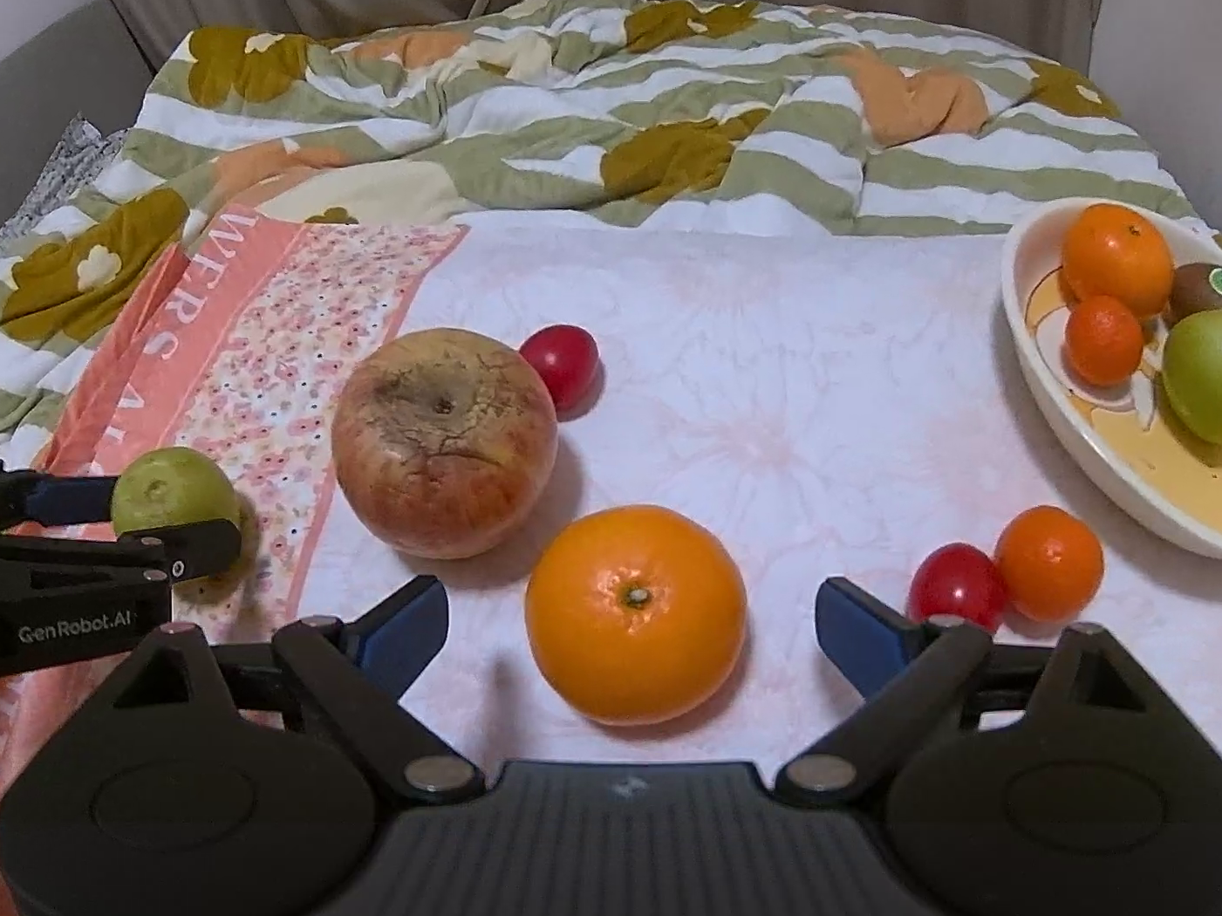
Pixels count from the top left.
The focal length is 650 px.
Prompt: After a horizontal flip of the picture, would the green apple located at [172, 487] sit further to the left or right than the large brownish apple located at [443, 435]?
Response: Right.

Prompt: Tallying items from right to left across the image, does the green apple located at [172, 487] get tallied before the large brownish apple located at [443, 435]?
Response: No.

